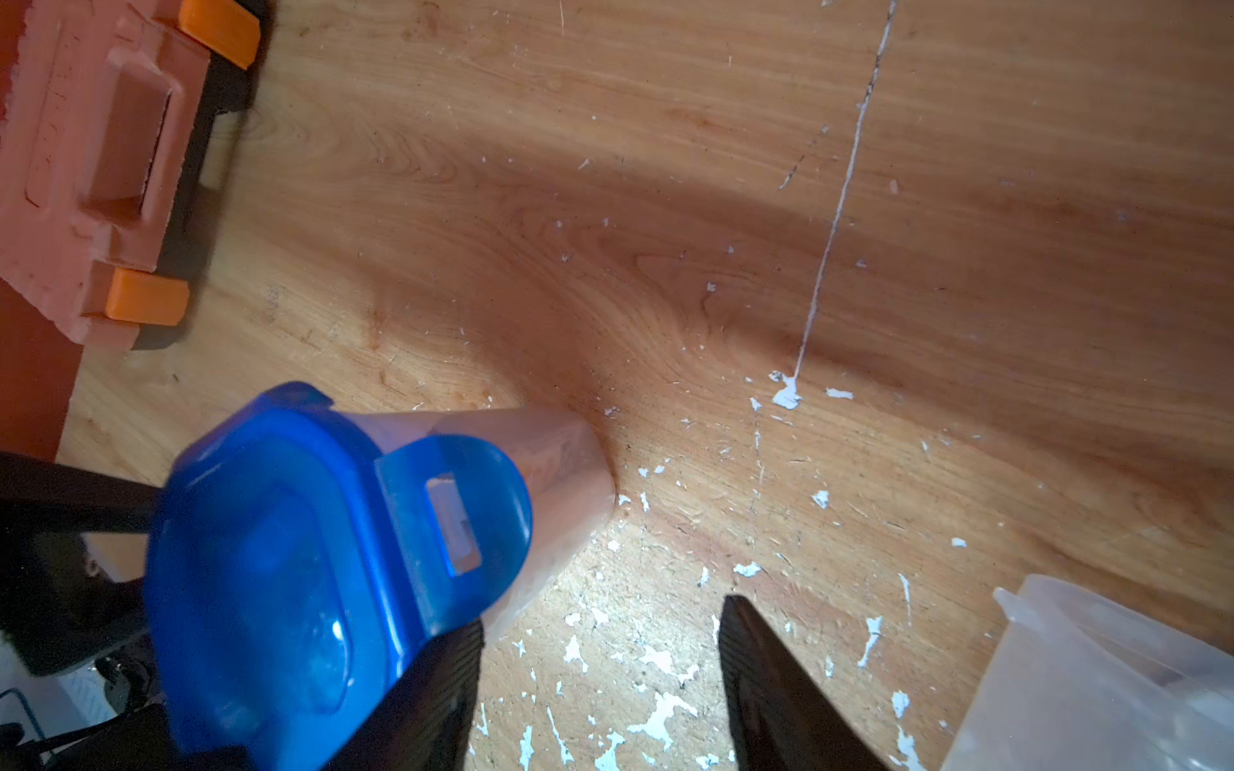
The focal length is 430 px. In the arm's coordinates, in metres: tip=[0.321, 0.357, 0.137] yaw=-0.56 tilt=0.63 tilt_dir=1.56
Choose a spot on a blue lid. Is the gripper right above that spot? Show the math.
Blue lid: at (302, 558)
Where the gripper would land: (694, 506)
Gap right in the picture ≈ -0.066 m
Gap up in the picture ≈ 0.012 m (measured in the arm's xy plane; from this camera angle, the point appears below the landing spot)
Picture right, in the arm's axes = (cos(yaw), sin(yaw)) = (cos(-0.56), sin(-0.56)) = (0.847, -0.531)
Picture up, in the arm's axes = (-sin(yaw), cos(yaw)) = (0.531, 0.847)
Move = gap right * picture right + gap up * picture up = -0.066 * (0.847, -0.531) + 0.012 * (0.531, 0.847) = (-0.050, 0.045) m
Target = tip + move = (0.321, 0.357) + (-0.050, 0.045) = (0.271, 0.402) m
Distance to move = sqrt((-0.050)^2 + 0.045^2) = 0.067 m
Lined up (within 0.02 m)? 0.067 >= 0.02, so no
